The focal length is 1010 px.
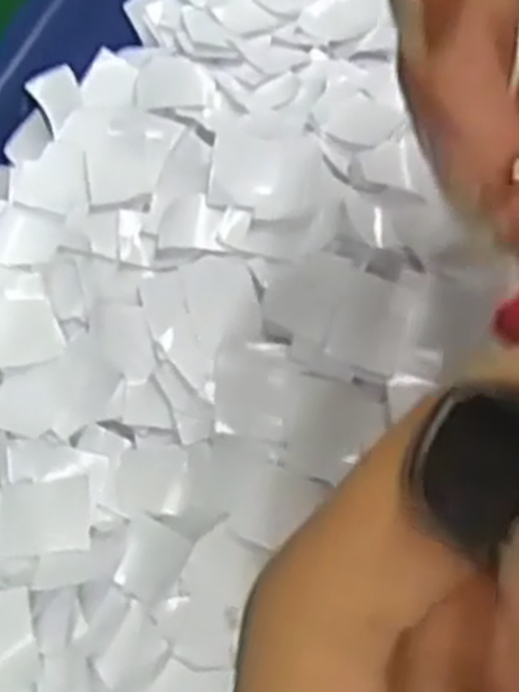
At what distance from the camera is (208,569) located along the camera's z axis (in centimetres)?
21.2

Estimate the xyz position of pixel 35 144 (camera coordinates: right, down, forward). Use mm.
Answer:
(-54, -49, 239)

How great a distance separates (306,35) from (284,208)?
0.06 meters

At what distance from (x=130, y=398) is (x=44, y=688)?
6.1cm

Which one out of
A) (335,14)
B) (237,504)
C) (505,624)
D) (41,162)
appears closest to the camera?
(505,624)

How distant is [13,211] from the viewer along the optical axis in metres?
0.23

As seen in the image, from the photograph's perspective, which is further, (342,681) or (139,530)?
(139,530)

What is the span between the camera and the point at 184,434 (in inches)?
8.58

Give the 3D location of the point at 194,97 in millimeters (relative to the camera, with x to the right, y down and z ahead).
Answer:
(-16, -61, 245)

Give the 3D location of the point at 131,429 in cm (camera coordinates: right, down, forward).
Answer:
(-2.8, 1.8, 22.0)

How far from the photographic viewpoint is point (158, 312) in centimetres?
22.2

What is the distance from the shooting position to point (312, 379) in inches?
8.45

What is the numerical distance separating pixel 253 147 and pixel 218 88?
2.4cm

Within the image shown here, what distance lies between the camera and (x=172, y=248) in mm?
224

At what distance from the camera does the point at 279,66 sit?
0.837 feet

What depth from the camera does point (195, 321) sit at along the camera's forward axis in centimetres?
22.1

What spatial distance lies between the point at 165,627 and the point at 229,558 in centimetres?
1.9

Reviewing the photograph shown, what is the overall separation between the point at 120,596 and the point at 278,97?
0.12 metres

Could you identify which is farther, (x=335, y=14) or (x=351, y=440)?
(x=335, y=14)

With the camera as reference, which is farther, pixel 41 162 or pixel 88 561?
pixel 41 162

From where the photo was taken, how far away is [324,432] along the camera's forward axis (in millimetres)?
213

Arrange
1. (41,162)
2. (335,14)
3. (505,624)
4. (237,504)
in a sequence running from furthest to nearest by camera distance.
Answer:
(335,14) > (41,162) > (237,504) > (505,624)

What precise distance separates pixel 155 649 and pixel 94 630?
1.3 cm
